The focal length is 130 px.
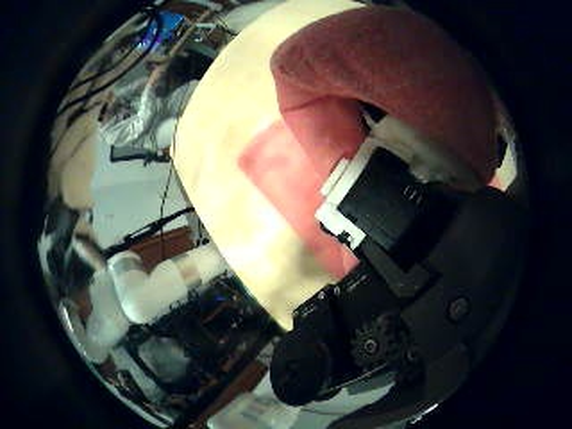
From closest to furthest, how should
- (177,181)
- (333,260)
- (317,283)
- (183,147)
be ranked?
(333,260) < (317,283) < (183,147) < (177,181)

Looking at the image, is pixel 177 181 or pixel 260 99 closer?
pixel 260 99

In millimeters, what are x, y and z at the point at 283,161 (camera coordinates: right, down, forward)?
(2, -68, 180)

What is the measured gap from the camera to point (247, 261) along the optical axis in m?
0.283

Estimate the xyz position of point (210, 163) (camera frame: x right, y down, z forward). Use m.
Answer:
(-0.166, -0.109, 0.279)

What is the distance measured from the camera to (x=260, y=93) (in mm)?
188

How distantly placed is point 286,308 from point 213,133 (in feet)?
1.399

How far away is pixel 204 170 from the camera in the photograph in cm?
29.4

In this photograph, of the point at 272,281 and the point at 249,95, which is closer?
the point at 249,95

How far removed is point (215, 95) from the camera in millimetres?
238

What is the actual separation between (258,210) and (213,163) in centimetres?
15.7

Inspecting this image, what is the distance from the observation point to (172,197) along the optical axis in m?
1.464

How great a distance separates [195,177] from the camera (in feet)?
1.048

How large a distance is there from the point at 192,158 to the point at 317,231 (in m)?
0.371

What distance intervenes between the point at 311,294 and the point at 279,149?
250 millimetres

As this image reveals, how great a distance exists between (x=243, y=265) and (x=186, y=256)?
0.481 feet

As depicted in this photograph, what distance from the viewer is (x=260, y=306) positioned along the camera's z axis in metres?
0.382

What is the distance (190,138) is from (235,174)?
228 millimetres

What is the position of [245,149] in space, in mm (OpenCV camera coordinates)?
(-59, -100, 204)

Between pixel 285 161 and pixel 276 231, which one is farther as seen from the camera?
pixel 276 231

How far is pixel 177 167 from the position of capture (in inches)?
14.57

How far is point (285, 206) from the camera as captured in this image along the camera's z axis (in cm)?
19.3

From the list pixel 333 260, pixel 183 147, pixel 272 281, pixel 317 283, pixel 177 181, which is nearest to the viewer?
pixel 333 260
